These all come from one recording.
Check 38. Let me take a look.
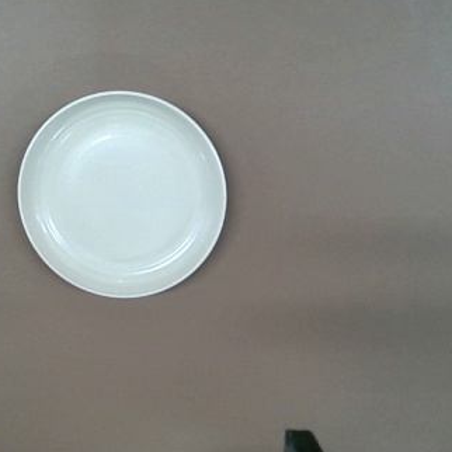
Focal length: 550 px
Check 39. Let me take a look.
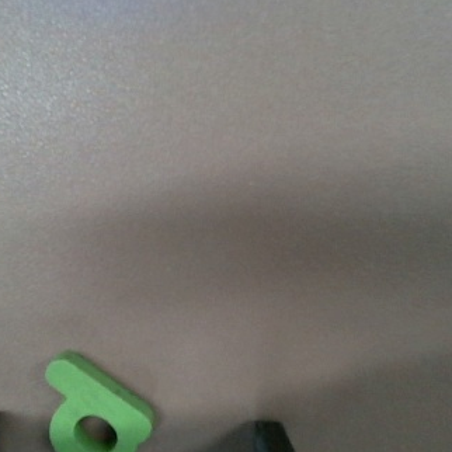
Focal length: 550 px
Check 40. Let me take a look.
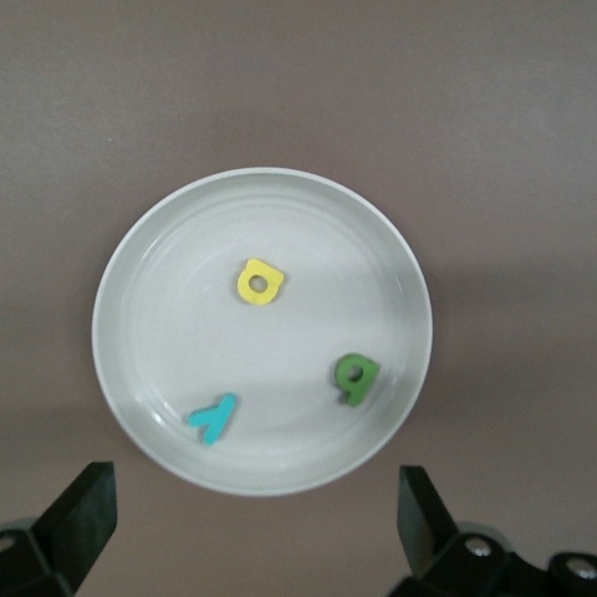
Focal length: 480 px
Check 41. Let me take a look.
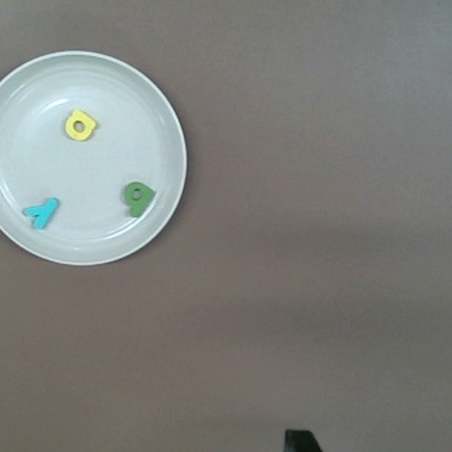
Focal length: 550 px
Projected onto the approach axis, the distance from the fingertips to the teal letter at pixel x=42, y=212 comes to 37.5 centimetres.
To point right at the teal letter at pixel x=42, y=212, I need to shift 10.5 centimetres to the left and 4.7 centimetres up.
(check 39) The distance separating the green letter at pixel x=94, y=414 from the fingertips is 2.1 centimetres.
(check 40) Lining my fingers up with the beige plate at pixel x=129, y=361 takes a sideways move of 8.7 centimetres to the left.
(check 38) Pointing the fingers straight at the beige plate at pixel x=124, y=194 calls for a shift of 2.6 centimetres to the left and 6.4 centimetres up.
